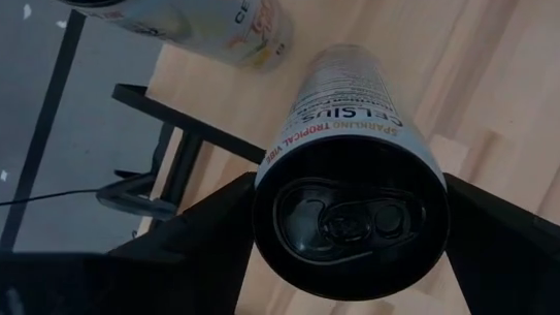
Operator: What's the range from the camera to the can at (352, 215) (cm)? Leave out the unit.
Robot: 8.7
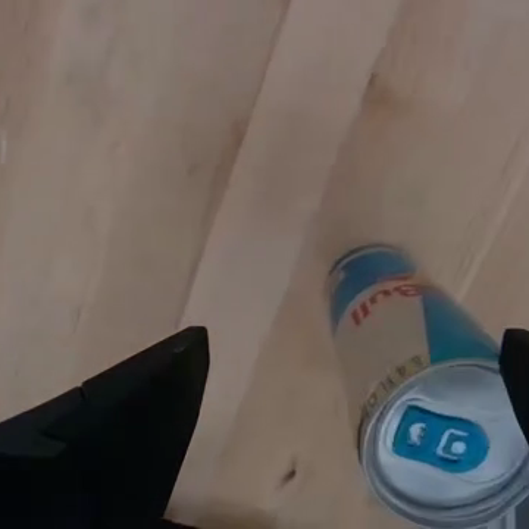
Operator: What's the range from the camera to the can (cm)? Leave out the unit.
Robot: 12.8
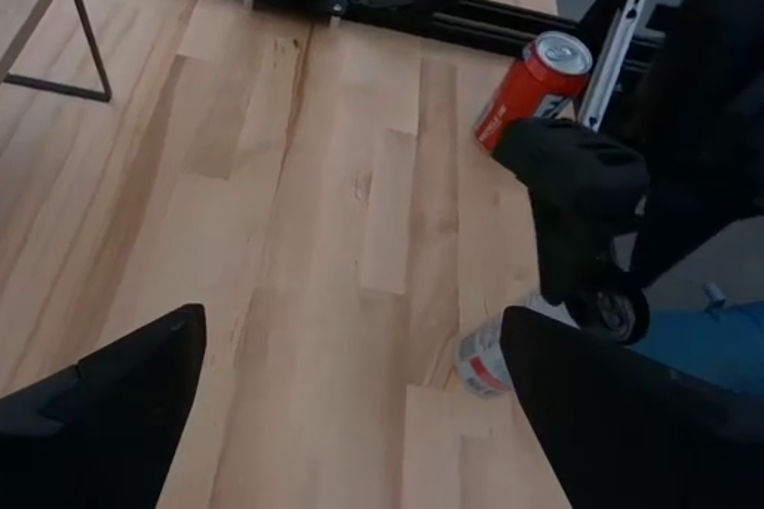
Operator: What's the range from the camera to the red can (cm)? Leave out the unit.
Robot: 43.3
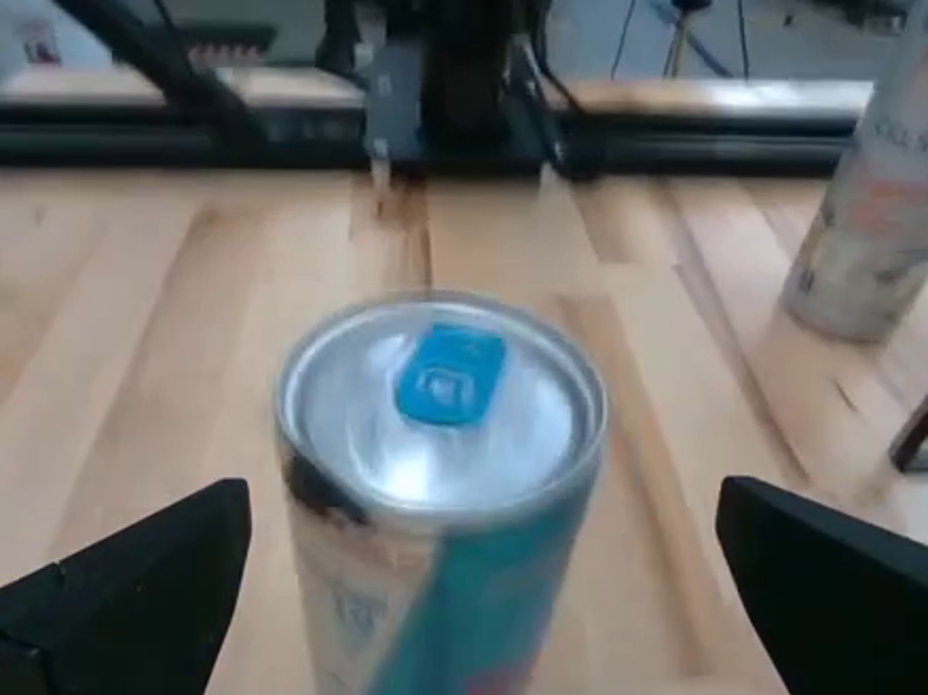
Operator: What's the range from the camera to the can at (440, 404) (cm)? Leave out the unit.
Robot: 10.5
